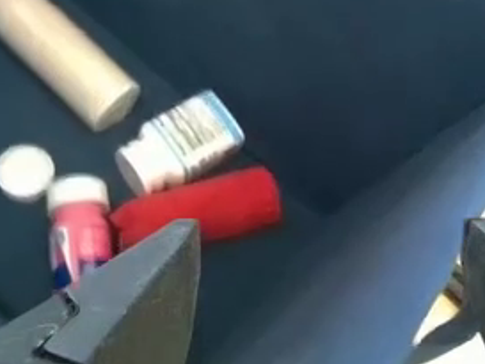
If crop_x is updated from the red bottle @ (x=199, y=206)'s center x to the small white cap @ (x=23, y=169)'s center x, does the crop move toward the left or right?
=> Left
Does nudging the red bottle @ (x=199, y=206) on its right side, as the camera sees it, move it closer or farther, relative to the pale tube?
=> Closer
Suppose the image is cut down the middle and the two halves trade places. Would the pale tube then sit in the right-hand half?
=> Yes
